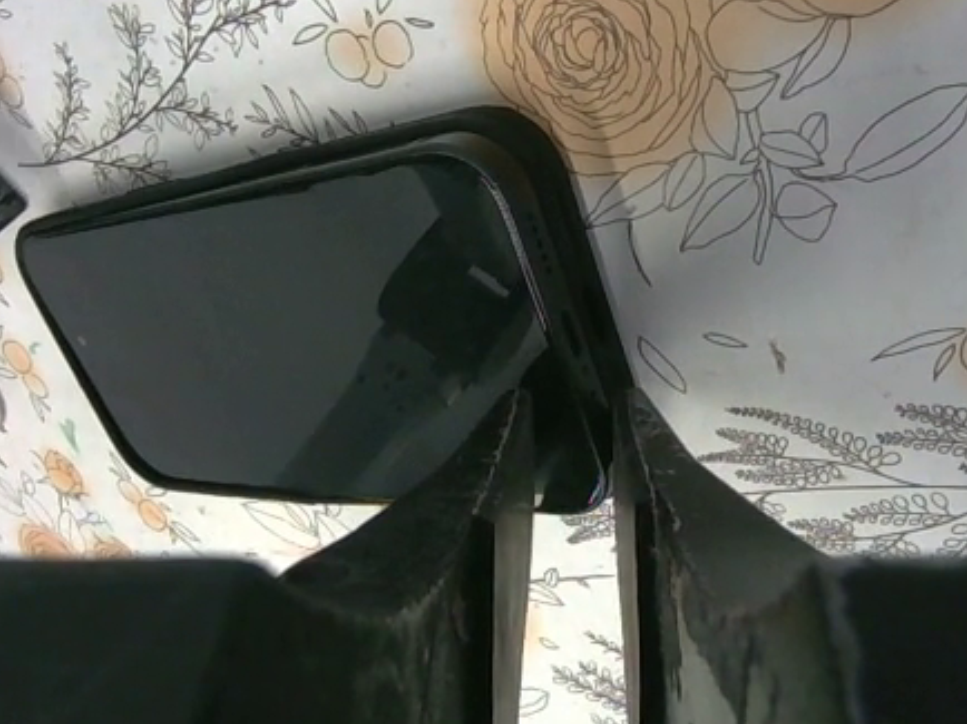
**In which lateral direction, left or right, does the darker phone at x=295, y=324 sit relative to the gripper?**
left

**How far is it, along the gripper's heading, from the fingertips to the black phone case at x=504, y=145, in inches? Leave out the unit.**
1.0

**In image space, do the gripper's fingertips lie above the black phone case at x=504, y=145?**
no

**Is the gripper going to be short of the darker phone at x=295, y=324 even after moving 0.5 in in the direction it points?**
yes

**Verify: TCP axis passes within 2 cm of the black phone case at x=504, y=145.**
no

